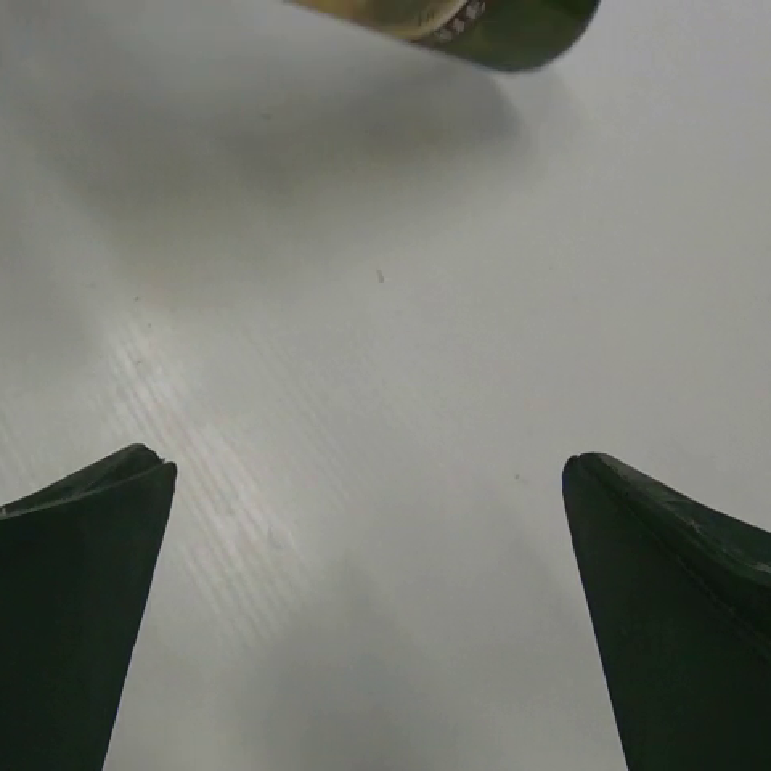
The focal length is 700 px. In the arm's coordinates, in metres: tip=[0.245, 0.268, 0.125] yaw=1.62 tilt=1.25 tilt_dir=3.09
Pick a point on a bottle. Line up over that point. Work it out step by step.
Bottle: at (503, 32)
Where the gripper would land: (280, 541)
Error right in the image ~ 0.069 m
Error up in the image ~ 0.192 m
Image right, in the arm's axes = (cos(yaw), sin(yaw)) = (cos(1.62), sin(1.62)) = (-0.049, 0.999)
Image up, in the arm's axes = (-sin(yaw), cos(yaw)) = (-0.999, -0.049)
Move = error right * image right + error up * image up = 0.069 * (-0.049, 0.999) + 0.192 * (-0.999, -0.049) = (-0.195, 0.060) m
Goal = tip + move = (0.245, 0.268) + (-0.195, 0.060) = (0.050, 0.328) m
Distance to move = sqrt((-0.195)**2 + 0.060**2) = 0.204 m
Already lined up (within 0.02 m)? 0.204 >= 0.02, so no
